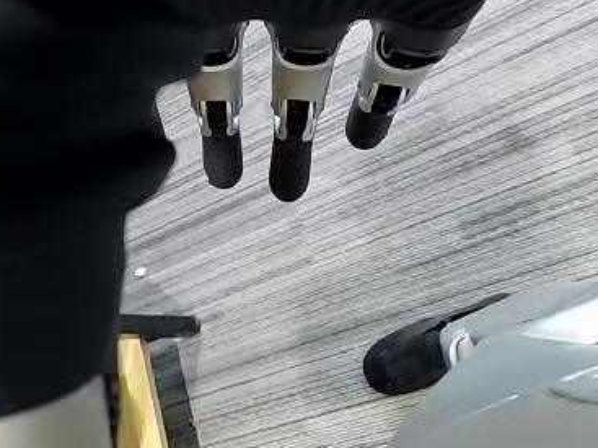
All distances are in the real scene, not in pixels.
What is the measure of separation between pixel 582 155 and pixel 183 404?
1.798ft

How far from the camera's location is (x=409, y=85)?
0.474 feet

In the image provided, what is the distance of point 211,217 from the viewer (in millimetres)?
667

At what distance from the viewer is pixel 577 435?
0.375 feet

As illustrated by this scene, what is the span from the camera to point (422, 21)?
0.091m

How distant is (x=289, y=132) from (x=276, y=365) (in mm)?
472

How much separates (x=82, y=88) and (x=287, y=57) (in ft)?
0.324

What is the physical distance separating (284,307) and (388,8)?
550 mm

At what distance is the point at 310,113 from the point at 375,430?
475 mm

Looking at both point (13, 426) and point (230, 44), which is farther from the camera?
point (230, 44)

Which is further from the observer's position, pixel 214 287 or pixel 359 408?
pixel 214 287

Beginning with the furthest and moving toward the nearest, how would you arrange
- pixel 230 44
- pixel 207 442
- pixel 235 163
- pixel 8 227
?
pixel 207 442, pixel 235 163, pixel 230 44, pixel 8 227

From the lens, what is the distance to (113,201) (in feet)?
0.165

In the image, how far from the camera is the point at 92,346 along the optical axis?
5.4 cm

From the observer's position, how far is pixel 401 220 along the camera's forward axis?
1.899 feet

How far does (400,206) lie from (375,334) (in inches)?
5.91

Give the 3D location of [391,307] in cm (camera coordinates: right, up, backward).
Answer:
(10.3, -9.3, -56.8)

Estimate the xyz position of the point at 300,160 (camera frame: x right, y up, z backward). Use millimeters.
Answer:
(0, 26, -203)

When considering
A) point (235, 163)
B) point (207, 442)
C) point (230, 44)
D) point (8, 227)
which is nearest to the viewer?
point (8, 227)

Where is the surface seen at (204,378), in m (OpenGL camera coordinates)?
(-0.123, -0.201, -0.635)

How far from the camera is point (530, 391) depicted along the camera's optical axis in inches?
5.49

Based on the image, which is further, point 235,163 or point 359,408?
point 359,408

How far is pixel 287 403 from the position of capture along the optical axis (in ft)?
1.943
